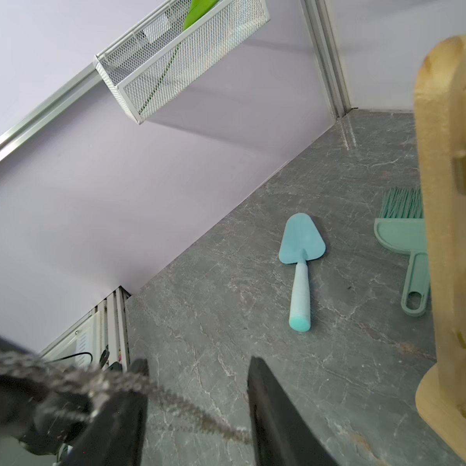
Measure the gap from the fingertips to the teal trowel at (303, 246).
A) 63.4 centimetres
B) 37.0 centimetres

B

